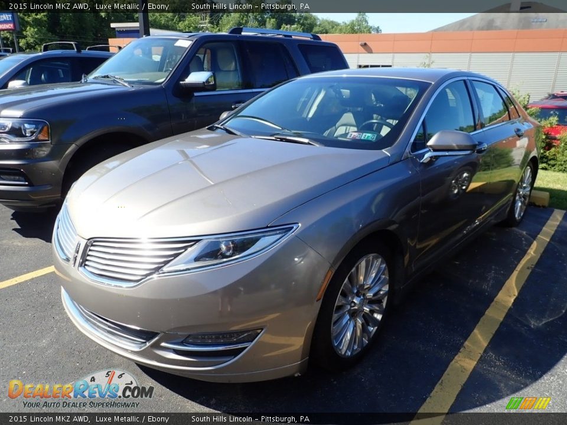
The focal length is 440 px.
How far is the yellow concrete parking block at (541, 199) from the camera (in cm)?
604.7
